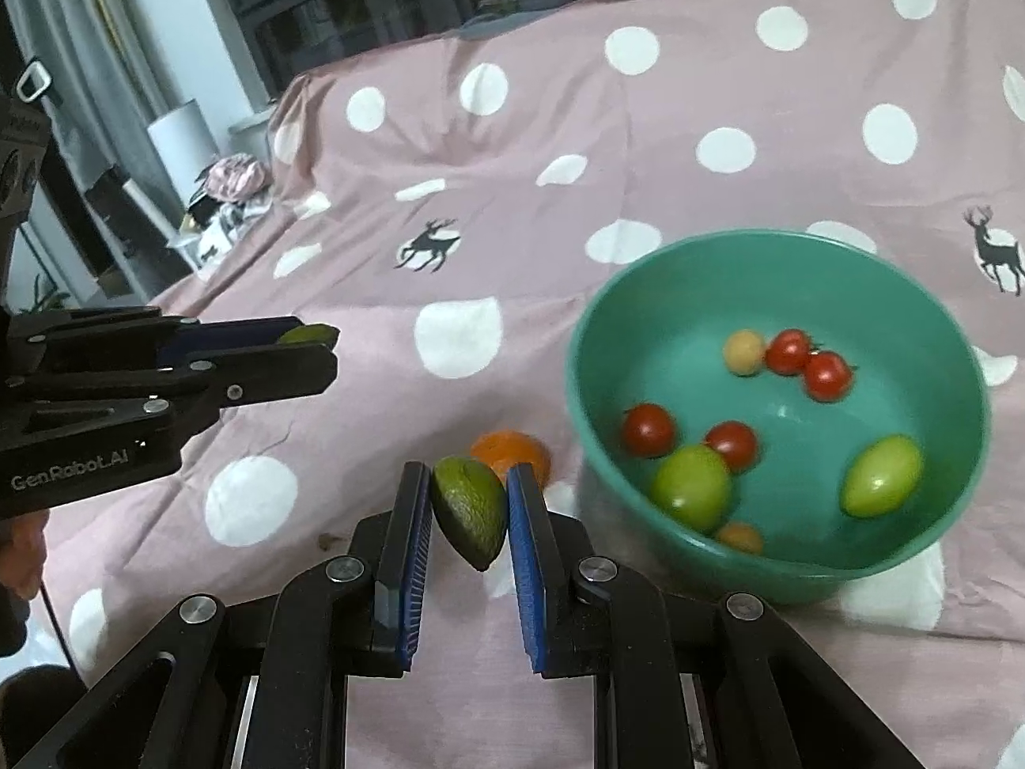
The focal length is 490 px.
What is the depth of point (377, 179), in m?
0.688
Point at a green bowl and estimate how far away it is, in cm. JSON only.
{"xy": [648, 340], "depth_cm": 27.1}
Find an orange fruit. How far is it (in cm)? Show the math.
Location: (499, 451)
Opposite edges: (469, 452), (550, 462)
Size in pixels = √((550 - 469)² + (462 - 452)²) = 82 px
Physical size ≈ 4.1 cm
Distance = focal length × physical size / size in pixels = 490 × 4.1 / 82 = 24.5 cm
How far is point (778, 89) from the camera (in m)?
0.416
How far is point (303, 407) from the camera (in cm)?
36.5
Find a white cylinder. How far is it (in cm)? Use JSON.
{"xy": [183, 140], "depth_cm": 104.8}
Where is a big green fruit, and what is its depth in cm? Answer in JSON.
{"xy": [692, 482], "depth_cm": 19.2}
